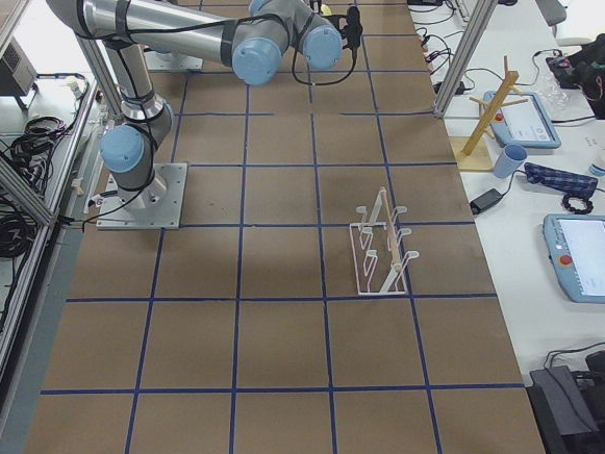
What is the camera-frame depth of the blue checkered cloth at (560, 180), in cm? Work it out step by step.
Edges: (525, 173), (596, 187)
Actual size ≈ 23.6 cm
Apparent size = √((596 − 525)² + (187 − 173)²) = 72 px
Focal length ≈ 380 px
Depth = focal length × actual size / apparent size = 380 × 23.6 / 72 = 124.6 cm
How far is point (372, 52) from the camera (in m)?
1.602
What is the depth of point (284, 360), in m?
0.980
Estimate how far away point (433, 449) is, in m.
0.877
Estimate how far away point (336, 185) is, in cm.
125.8
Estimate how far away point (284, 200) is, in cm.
122.4
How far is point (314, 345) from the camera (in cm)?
100.0
